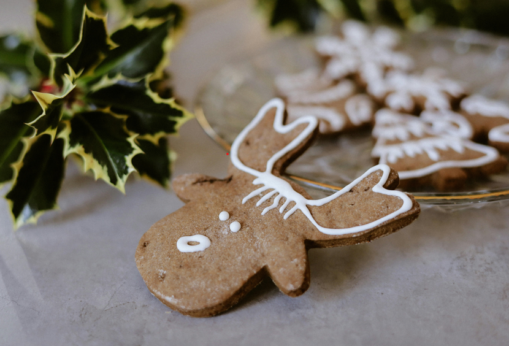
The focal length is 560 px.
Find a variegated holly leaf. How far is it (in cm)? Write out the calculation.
Location: (140, 107)
Opposite edges: (94, 86), (181, 124)
Size in pixels = sqrt((181 - 94)^2 + (124 - 86)^2) = 95 px
True size: about 3.2 cm
Distance = focal length * true size / size in pixels = 560 * 3.2 / 95 = 18.9 cm
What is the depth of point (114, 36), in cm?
18.8
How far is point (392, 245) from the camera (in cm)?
18.4
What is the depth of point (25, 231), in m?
0.190
